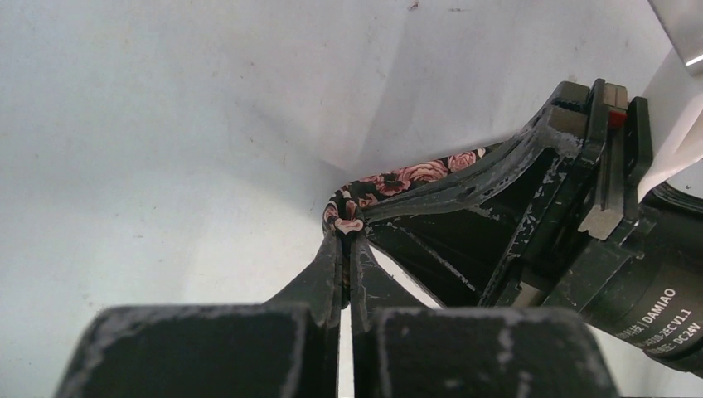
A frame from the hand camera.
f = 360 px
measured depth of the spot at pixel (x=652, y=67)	31 cm
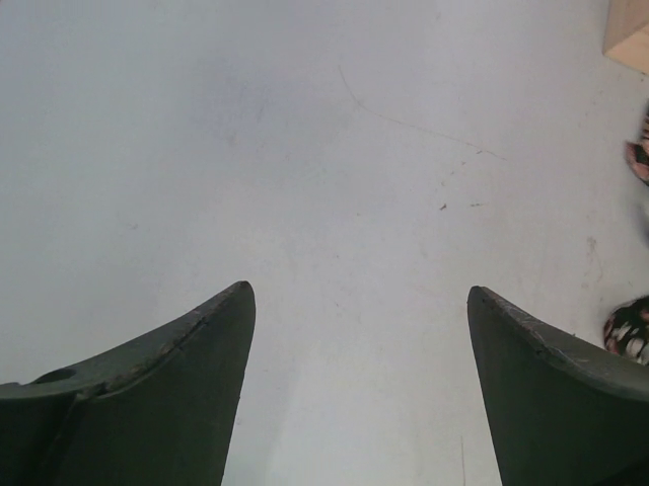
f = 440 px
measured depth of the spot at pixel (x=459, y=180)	36 cm
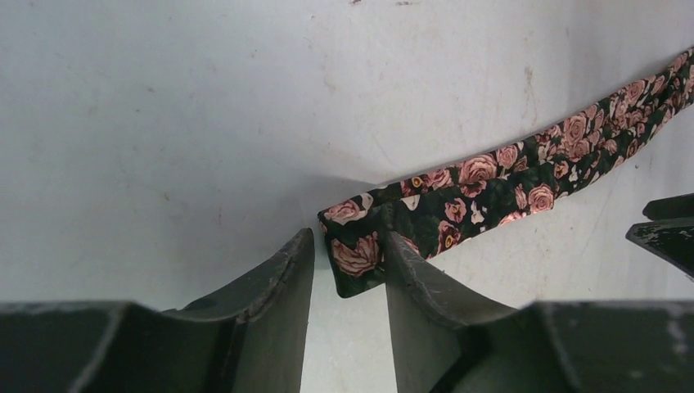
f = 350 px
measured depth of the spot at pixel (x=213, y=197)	13 cm
